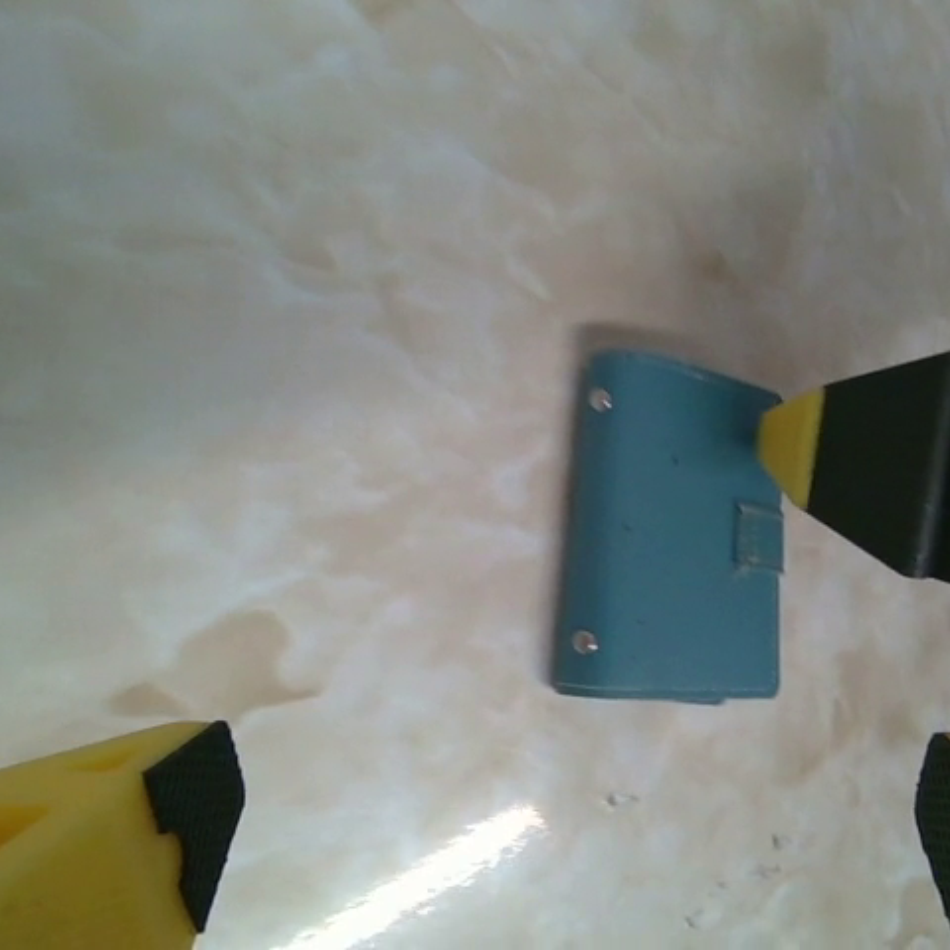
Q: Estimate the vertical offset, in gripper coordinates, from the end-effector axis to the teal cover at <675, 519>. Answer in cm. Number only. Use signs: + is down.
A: 4.4
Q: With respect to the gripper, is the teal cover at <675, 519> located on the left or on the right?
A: right
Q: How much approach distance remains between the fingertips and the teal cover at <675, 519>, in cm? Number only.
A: 14.3
